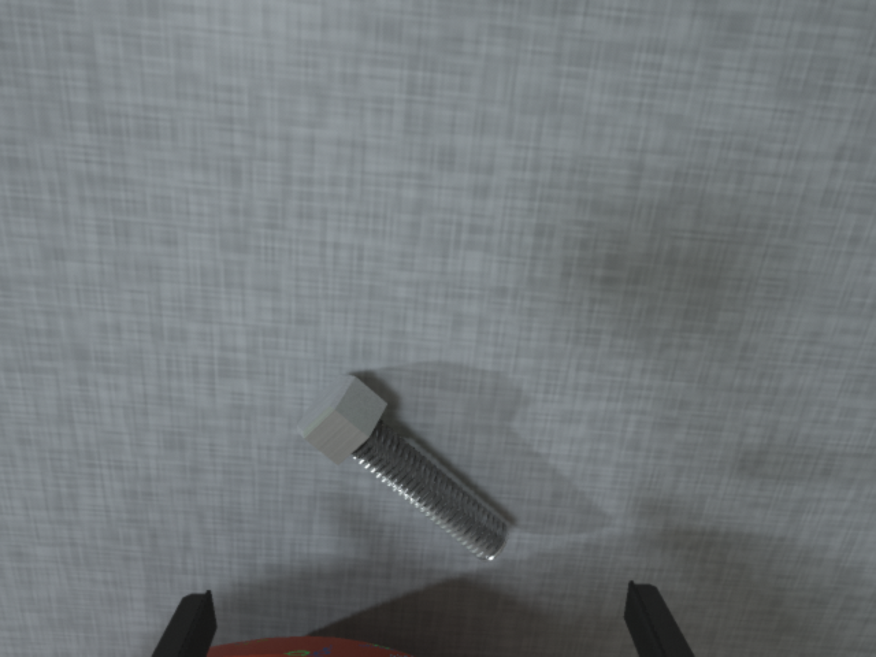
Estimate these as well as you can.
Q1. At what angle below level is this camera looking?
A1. 68°

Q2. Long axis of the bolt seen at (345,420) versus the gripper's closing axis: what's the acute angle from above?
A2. 45°

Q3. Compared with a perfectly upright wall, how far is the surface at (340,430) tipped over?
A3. 90°

